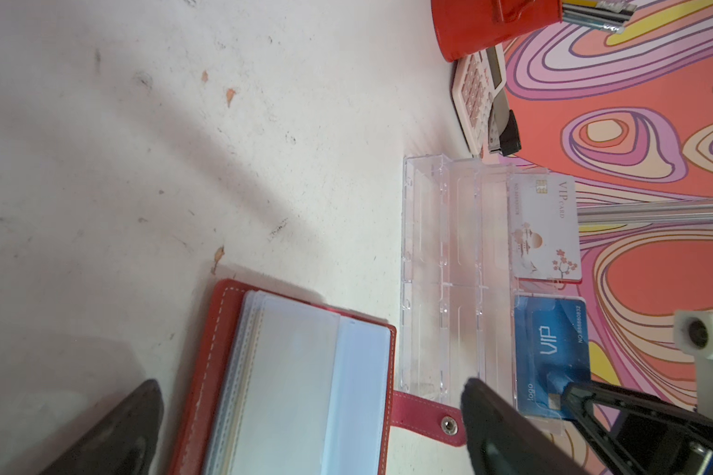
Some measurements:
lateral correction for the blue card @ (549, 349) ... 196 millimetres right
the blue card @ (549, 349) forward separation from the gripper tips along the gripper's axis ... 121 millimetres
